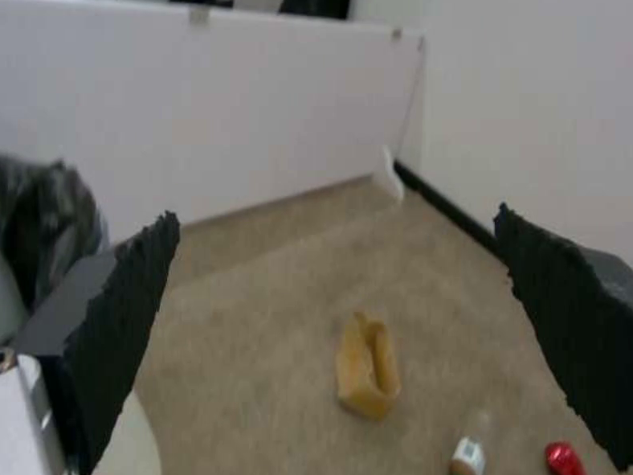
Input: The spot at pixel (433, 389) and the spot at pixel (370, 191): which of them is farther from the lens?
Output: The spot at pixel (370, 191) is farther.
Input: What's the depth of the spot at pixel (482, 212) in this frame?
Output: Close to 51.6 inches.
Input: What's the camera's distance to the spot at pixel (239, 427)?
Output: Close to 26.8 inches.
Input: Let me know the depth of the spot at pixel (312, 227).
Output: I'd say 45.5 inches.
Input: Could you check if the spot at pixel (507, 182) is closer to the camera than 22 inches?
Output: no
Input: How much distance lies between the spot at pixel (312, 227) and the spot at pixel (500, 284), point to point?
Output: Roughly 23.0 inches in a straight line.
